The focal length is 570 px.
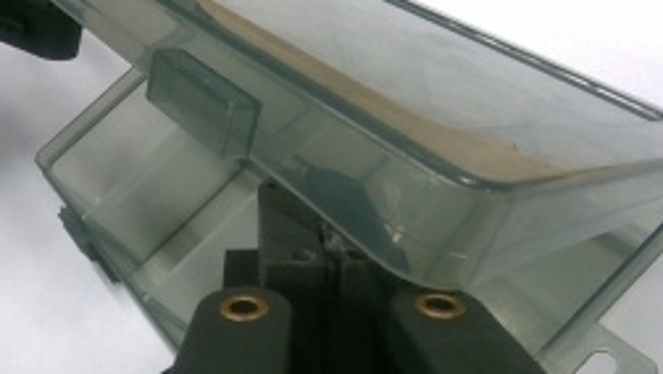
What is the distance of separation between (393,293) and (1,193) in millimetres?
277

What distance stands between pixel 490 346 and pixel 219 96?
5.5 centimetres

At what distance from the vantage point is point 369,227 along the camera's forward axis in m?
0.08

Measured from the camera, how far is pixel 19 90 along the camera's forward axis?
1.091ft

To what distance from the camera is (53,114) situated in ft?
1.02

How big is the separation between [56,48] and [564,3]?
0.672 feet

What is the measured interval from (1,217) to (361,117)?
26.4 cm

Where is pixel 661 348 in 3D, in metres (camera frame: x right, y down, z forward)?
(0.096, 0.048, 0.176)

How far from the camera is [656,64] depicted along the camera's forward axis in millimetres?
225

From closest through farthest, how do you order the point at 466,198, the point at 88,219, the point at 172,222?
the point at 466,198 < the point at 88,219 < the point at 172,222

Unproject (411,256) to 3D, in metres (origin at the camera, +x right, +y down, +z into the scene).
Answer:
(0.011, 0.010, 0.079)

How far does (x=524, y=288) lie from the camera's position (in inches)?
7.49

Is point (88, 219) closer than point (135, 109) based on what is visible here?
Yes

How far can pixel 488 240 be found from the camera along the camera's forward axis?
0.08 meters

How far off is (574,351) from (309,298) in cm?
9.4

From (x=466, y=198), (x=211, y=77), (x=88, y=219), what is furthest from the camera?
(x=88, y=219)

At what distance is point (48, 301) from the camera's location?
240mm

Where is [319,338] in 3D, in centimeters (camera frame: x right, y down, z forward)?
(-0.2, 2.2, 8.4)

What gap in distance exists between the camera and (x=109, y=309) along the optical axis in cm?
22.8

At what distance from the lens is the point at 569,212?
8.6cm

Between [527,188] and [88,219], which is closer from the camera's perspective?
[527,188]

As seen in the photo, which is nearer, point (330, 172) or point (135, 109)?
point (330, 172)
